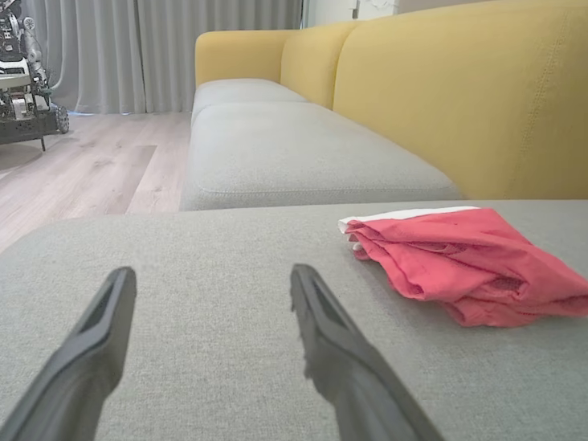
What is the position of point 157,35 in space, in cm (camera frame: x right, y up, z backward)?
(-125.2, 172.7, -355.1)

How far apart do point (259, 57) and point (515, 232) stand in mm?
2823

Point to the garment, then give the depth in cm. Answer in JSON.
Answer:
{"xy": [467, 262], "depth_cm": 35.6}

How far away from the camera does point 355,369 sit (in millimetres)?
76

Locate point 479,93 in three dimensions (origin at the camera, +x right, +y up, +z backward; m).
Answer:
(0.366, 0.254, -0.888)

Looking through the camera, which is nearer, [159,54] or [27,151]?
[27,151]

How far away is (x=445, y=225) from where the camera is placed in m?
0.39

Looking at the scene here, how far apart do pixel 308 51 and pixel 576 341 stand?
2107mm

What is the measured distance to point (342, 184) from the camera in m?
0.81

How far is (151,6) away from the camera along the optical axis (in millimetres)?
3444

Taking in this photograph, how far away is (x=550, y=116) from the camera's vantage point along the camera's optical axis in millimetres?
783

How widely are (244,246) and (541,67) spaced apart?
0.64 m

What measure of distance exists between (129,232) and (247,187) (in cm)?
33.1

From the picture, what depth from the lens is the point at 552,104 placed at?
77.6cm

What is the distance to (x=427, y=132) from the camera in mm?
1064

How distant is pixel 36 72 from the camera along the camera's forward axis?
8.385ft

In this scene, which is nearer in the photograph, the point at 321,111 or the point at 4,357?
the point at 4,357

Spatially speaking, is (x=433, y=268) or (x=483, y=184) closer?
(x=433, y=268)
